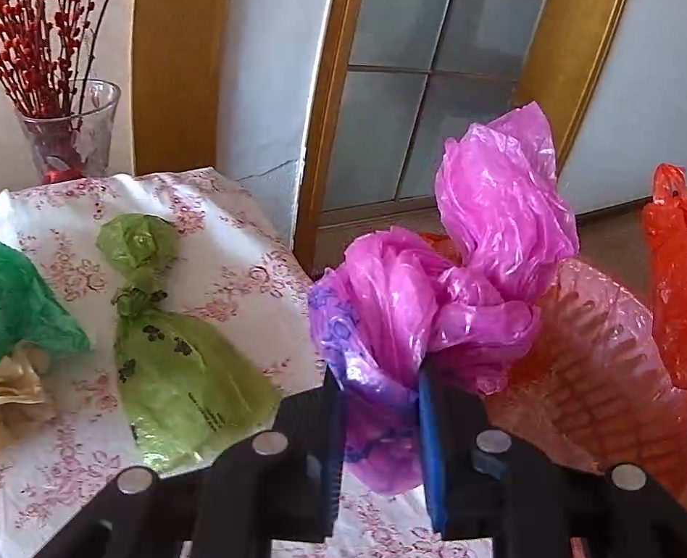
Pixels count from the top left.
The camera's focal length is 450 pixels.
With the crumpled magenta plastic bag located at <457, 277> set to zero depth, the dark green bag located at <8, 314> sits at 0.076 m.
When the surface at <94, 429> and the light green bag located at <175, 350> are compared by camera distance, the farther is the light green bag located at <175, 350>.
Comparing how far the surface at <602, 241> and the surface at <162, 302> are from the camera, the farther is the surface at <602, 241>.
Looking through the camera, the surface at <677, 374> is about 0.168 m away.
